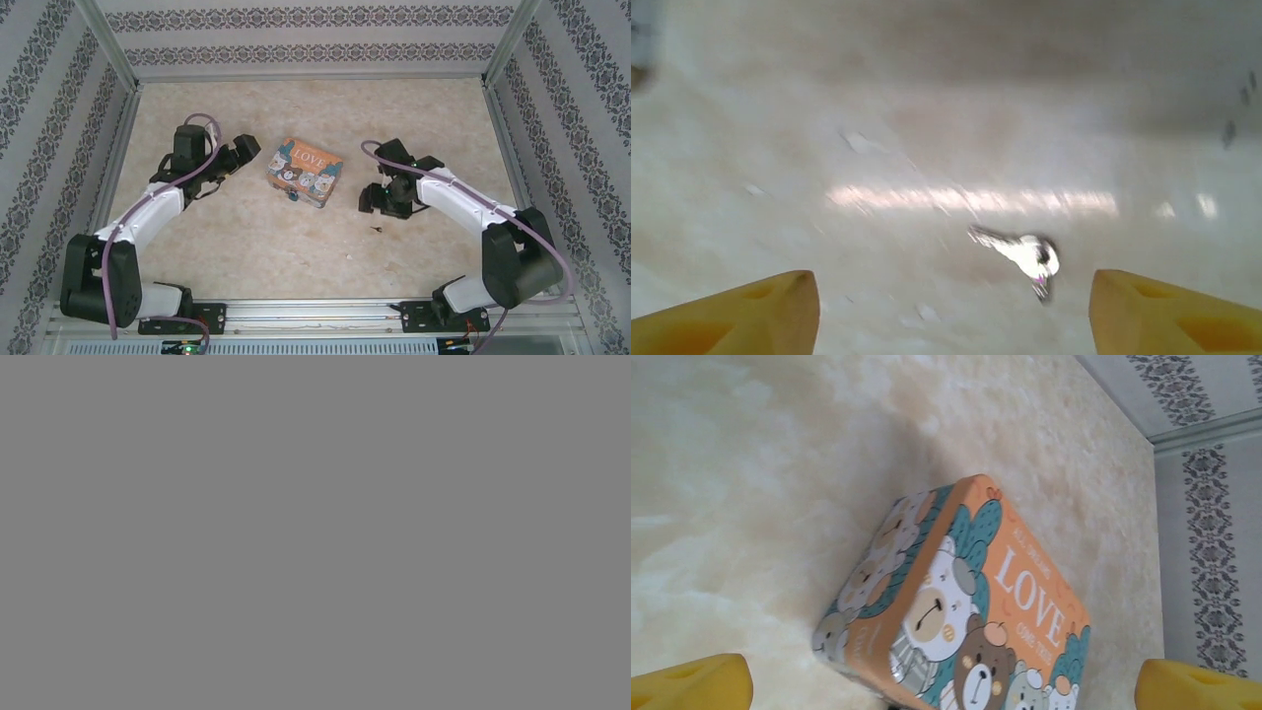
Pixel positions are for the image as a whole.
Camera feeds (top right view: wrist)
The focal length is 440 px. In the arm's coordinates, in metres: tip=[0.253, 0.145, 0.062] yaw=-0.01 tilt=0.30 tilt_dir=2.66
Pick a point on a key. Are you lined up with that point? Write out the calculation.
Key: at (1019, 251)
Spot straight below the gripper: (996, 186)
Offset right in the image ≈ 0.008 m
Offset up in the image ≈ -0.024 m
Image right, in the arm's axes = (cos(yaw), sin(yaw)) = (cos(-0.01), sin(-0.01)) = (1.000, -0.010)
Image up, in the arm's axes = (-sin(yaw), cos(yaw)) = (0.010, 1.000)
Move = offset right · image right + offset up · image up = 0.008 · (1.000, -0.010) + (-0.024) · (0.010, 1.000) = (0.008, -0.024) m
Goal = tip + move = (0.253, 0.145) + (0.008, -0.024) = (0.261, 0.121) m
Length of the move = √(0.008² + (-0.024)²) = 0.025 m
Lined up (within 0.02 m)? 0.025 ≥ 0.02, so no
